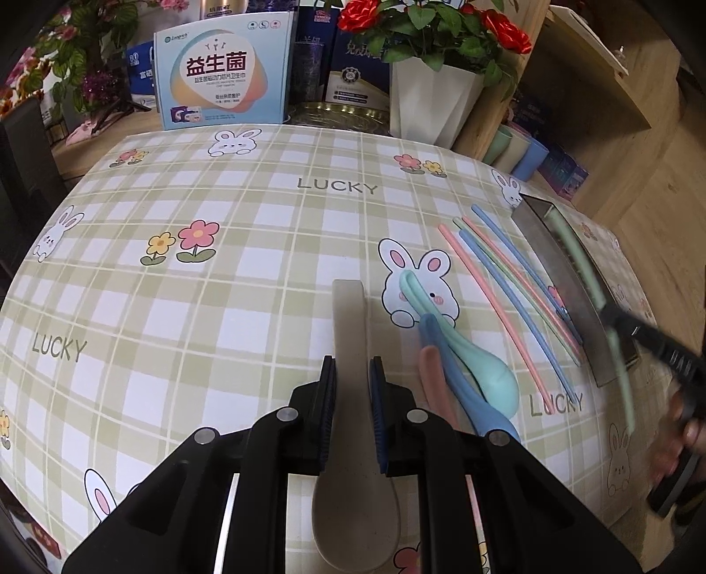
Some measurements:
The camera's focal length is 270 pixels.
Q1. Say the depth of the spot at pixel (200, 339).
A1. 6.6in or so.

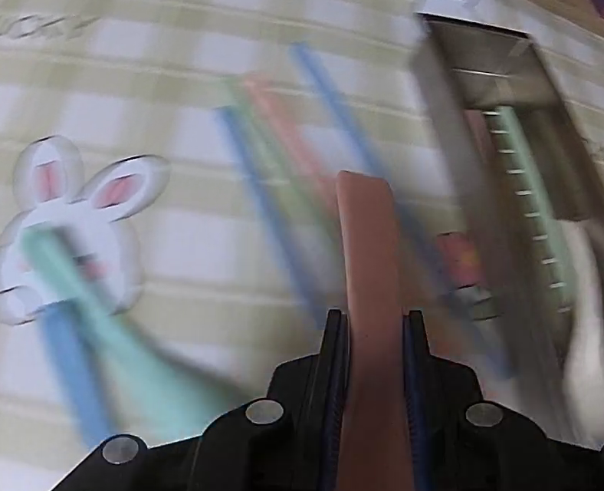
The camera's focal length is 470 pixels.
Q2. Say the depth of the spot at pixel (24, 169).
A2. 8.0in or so.

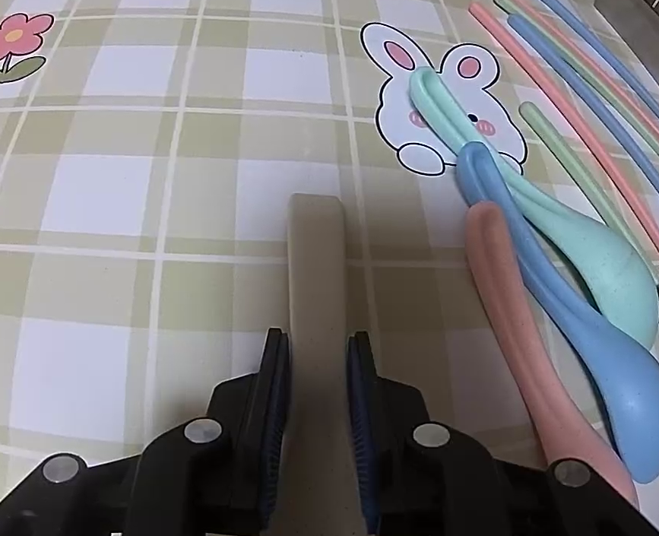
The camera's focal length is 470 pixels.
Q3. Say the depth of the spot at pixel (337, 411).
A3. 4.2in or so.

